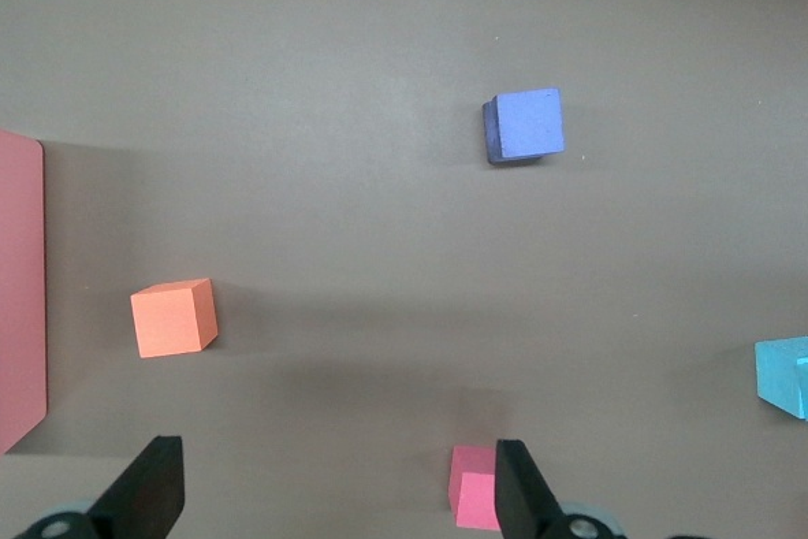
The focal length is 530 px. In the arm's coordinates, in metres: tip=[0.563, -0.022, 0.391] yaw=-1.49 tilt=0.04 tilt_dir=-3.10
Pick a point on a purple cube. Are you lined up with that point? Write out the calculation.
Purple cube: at (525, 126)
Where the gripper would land: (365, 262)
Gap right in the picture ≈ 0.149 m
Gap up in the picture ≈ 0.130 m
Picture right, in the arm's axes = (cos(yaw), sin(yaw)) = (cos(-1.49), sin(-1.49)) = (0.081, -0.997)
Picture up, in the arm's axes = (-sin(yaw), cos(yaw)) = (0.997, 0.081)
Move = gap right * picture right + gap up * picture up = 0.149 * (0.081, -0.997) + 0.130 * (0.997, 0.081) = (0.142, -0.138) m
Goal = tip + move = (0.563, -0.022) + (0.142, -0.138) = (0.705, -0.160) m
Length of the move = sqrt(0.142^2 + (-0.138)^2) = 0.198 m
Lined up (within 0.02 m)? 0.198 >= 0.02, so no
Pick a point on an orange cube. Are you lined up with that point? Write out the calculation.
Orange cube: at (177, 319)
Where the gripper would land: (365, 262)
Gap right in the picture ≈ -0.178 m
Gap up in the picture ≈ -0.042 m
Picture right, in the arm's axes = (cos(yaw), sin(yaw)) = (cos(-1.49), sin(-1.49)) = (0.081, -0.997)
Picture up, in the arm's axes = (-sin(yaw), cos(yaw)) = (0.997, 0.081)
Move = gap right * picture right + gap up * picture up = -0.178 * (0.081, -0.997) + (-0.042) * (0.997, 0.081) = (-0.056, 0.174) m
Goal = tip + move = (0.563, -0.022) + (-0.056, 0.174) = (0.507, 0.152) m
Length of the move = sqrt((-0.056)^2 + 0.174^2) = 0.183 m
Lined up (within 0.02 m)? 0.183 >= 0.02, so no
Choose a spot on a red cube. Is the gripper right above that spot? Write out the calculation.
Red cube: at (476, 489)
Where the gripper would land: (365, 262)
Gap right in the picture ≈ 0.106 m
Gap up in the picture ≈ -0.219 m
Picture right, in the arm's axes = (cos(yaw), sin(yaw)) = (cos(-1.49), sin(-1.49)) = (0.081, -0.997)
Picture up, in the arm's axes = (-sin(yaw), cos(yaw)) = (0.997, 0.081)
Move = gap right * picture right + gap up * picture up = 0.106 * (0.081, -0.997) + (-0.219) * (0.997, 0.081) = (-0.210, -0.123) m
Goal = tip + move = (0.563, -0.022) + (-0.210, -0.123) = (0.353, -0.145) m
Length of the move = sqrt((-0.210)^2 + (-0.123)^2) = 0.243 m
Lined up (within 0.02 m)? 0.243 >= 0.02, so no
